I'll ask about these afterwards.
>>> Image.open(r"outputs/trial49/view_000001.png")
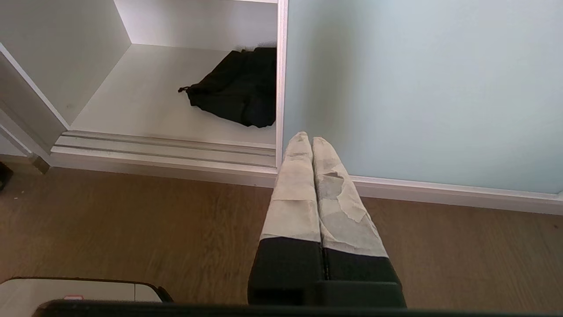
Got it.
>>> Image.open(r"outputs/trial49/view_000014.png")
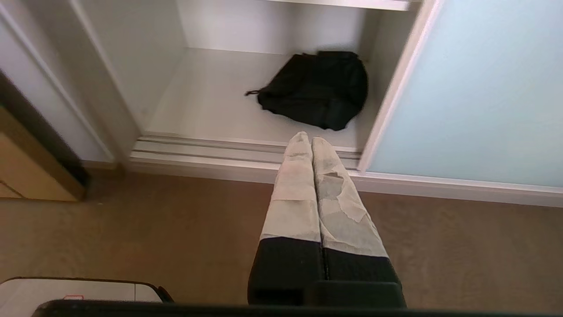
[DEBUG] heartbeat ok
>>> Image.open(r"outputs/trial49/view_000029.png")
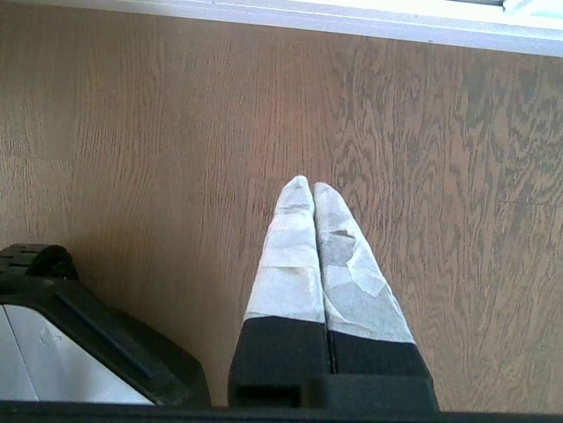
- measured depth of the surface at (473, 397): 0.605 metres
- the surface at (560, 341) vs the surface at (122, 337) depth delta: 0.223 metres
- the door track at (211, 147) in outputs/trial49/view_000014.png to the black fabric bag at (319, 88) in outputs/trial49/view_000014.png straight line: 0.385 metres
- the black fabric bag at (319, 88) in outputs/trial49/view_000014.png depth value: 0.897 metres
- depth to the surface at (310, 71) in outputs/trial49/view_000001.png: 0.544 metres
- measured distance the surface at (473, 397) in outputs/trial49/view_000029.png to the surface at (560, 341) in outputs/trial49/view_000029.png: 0.163 metres
